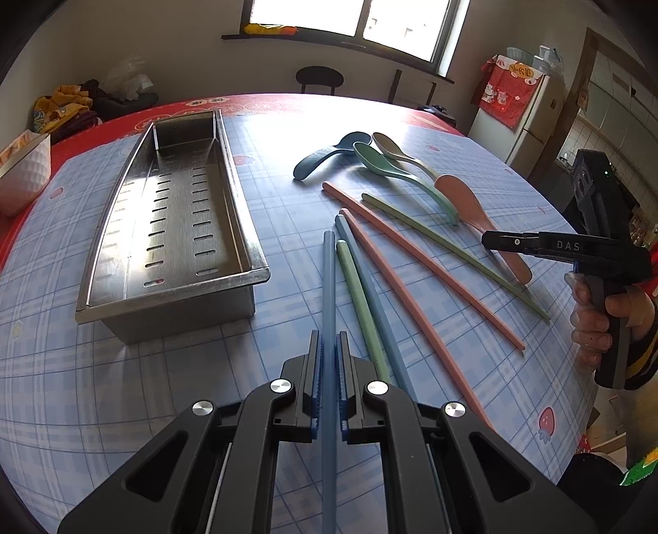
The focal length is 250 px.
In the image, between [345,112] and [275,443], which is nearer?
[275,443]

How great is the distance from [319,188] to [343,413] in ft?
0.650

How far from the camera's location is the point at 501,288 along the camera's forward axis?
18.8cm

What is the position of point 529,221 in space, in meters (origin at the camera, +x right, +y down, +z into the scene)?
(0.327, -0.084, 0.308)

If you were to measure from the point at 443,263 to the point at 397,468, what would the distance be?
177 millimetres

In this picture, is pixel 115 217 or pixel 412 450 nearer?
pixel 412 450

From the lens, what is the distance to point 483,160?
461mm

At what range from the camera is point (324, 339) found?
0.132 meters

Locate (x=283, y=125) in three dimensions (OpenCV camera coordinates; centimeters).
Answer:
(-6.7, -22.4, 33.4)

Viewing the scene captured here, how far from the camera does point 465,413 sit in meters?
0.061

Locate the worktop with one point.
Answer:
[82,411]

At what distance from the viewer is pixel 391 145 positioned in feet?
1.030

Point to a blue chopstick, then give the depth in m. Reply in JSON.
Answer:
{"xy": [329, 288], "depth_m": 0.154}

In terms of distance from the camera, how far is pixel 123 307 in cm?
8.0

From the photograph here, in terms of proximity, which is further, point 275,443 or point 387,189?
point 387,189

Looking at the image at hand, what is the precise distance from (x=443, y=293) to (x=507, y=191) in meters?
0.359

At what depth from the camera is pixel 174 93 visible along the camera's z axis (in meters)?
0.803

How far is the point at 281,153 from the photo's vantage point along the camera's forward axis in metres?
0.267

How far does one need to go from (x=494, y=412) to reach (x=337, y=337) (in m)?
0.116
